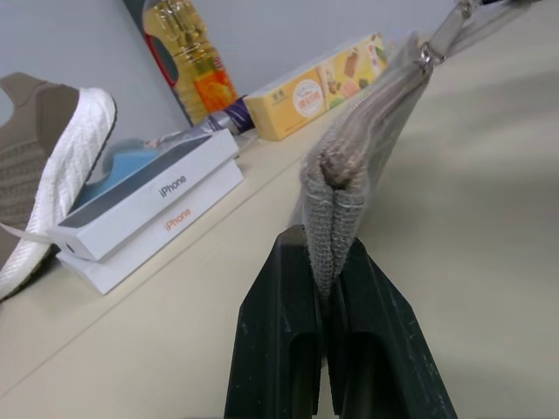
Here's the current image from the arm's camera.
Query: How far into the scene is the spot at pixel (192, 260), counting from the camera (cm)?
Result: 27
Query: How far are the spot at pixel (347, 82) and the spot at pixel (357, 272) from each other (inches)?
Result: 18
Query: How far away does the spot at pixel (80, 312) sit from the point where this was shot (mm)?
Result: 276
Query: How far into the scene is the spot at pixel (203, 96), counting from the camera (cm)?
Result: 58
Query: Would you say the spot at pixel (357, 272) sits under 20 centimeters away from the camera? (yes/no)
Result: Yes
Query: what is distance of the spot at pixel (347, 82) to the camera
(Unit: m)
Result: 0.47
